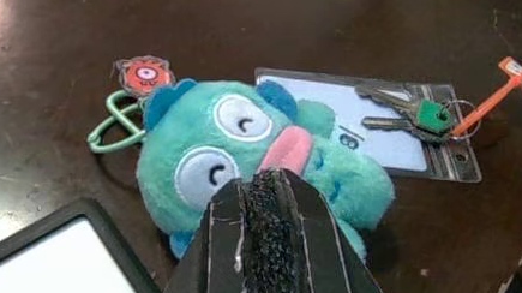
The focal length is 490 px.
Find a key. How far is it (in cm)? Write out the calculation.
Position in the image: (431, 115)
Endpoints: (355, 87), (454, 125)
Size in pixels = sqrt((454 - 355)^2 + (125 - 87)^2) = 106 px
True size ≈ 5.1 cm
Depth = focal length * true size / size in pixels = 490 * 5.1 / 106 = 23.6 cm
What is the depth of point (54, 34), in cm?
25.7
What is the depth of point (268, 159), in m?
0.16
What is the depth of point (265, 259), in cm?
7.7
